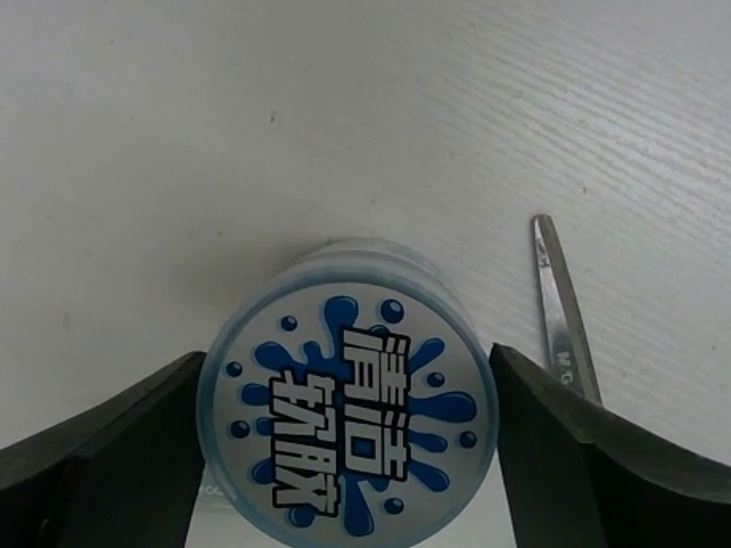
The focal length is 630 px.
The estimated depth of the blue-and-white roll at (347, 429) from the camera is 5 inches.
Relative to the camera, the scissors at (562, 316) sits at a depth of 8 inches.
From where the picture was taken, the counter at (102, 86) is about 8 inches away.
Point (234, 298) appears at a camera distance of 8 inches.
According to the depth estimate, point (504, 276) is 8 inches from the camera.
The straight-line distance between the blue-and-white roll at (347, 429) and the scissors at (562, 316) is 4 inches.
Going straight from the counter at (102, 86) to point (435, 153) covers 4 inches.
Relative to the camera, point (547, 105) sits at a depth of 7 inches.
